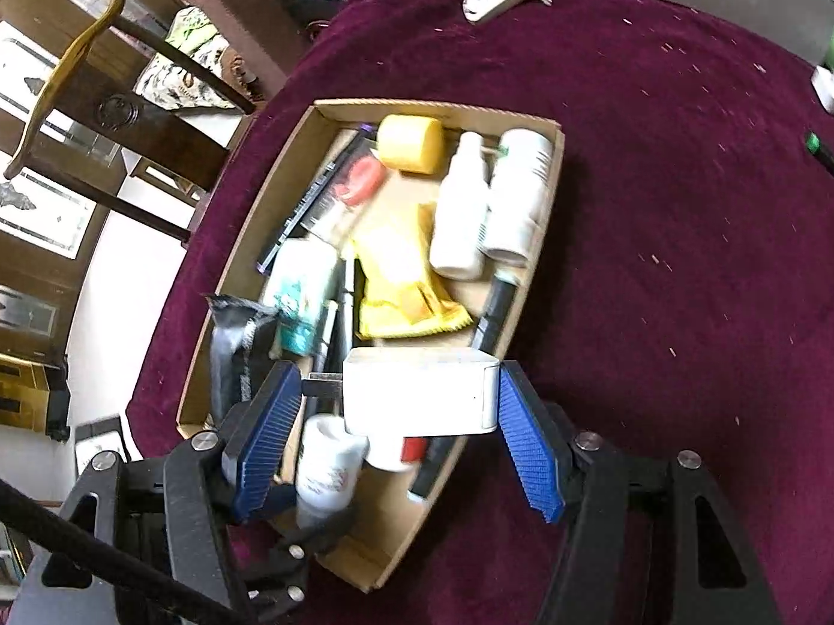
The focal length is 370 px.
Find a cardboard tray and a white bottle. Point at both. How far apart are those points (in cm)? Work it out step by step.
Cardboard tray: at (390, 521), depth ≈ 20.4 cm
White bottle: at (464, 191), depth ≈ 22.4 cm
Gap across the image ≈ 21.9 cm
Depth gap = 22.4 - 20.4 = 2.0 cm
Total distance = √(gap across the image² + depth gap²) = √(21.9² + 2.0²) = 22.0 cm
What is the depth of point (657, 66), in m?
0.216
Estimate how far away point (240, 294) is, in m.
0.288
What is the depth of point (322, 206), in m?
0.287
